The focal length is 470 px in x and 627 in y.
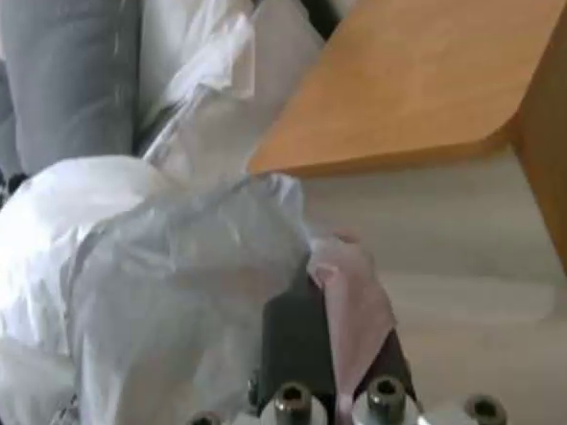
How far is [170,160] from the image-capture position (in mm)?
671

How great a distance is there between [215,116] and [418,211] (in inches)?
14.10

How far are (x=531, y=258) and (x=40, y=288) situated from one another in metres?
0.483

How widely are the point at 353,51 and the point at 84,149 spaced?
40.8cm

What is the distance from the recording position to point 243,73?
0.714 m

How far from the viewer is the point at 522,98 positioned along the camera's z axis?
322 mm

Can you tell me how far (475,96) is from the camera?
362 mm

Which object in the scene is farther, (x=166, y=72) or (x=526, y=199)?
(x=166, y=72)

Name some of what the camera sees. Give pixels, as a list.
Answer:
- pink hem (351, 310)

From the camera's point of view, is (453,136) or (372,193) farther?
(372,193)

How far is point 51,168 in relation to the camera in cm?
70.6

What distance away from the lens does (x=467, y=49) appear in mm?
413

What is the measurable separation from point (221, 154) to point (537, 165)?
1.511ft

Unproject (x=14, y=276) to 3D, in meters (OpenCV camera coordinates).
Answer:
(-0.305, 0.055, 0.524)

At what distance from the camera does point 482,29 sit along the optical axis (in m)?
0.415

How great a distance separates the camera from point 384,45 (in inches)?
21.66

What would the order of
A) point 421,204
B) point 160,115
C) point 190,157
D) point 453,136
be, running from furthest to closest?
point 160,115 > point 190,157 > point 421,204 > point 453,136

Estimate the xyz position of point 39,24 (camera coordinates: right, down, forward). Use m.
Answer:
(-0.379, -0.219, 0.730)
